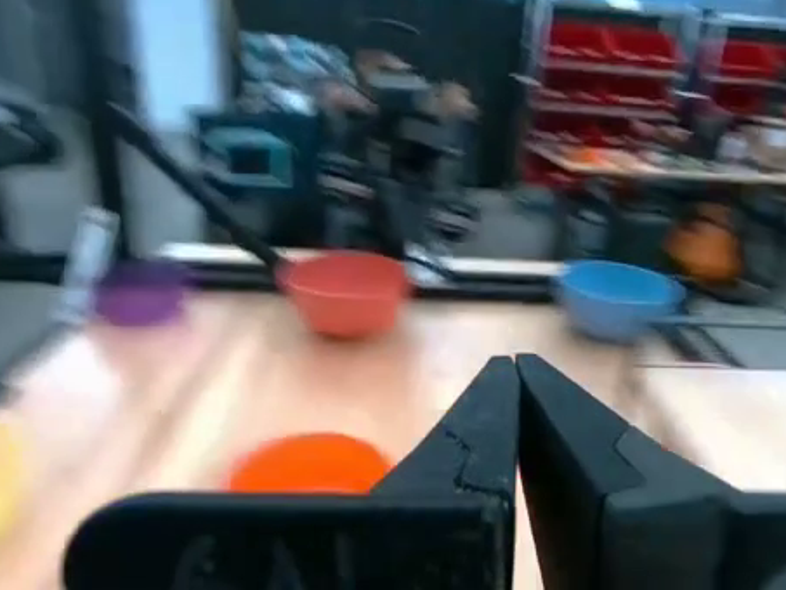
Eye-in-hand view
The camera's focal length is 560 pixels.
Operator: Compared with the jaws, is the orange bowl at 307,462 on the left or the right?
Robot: left
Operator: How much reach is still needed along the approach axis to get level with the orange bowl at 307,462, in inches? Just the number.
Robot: 9.7
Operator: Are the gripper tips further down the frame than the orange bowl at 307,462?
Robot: no
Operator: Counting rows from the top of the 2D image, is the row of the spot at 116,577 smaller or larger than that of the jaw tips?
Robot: larger
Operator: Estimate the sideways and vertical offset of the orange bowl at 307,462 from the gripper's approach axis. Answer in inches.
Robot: 4.7 left; 8.6 down
